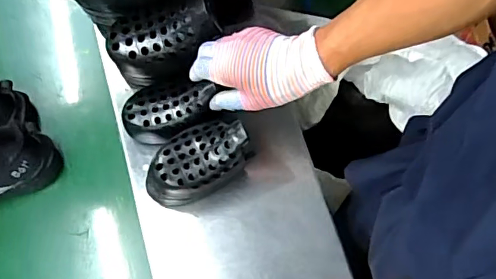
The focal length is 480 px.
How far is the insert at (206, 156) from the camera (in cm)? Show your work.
Endpoints: (146, 190), (248, 134)
True span ≈ 13.2 cm
Apparent span = sqrt((248 - 146)^2 + (190 - 134)^2) = 116 px
Depth = focal length * true span / apparent span = 480 * 13.2 / 116 = 54.6 cm
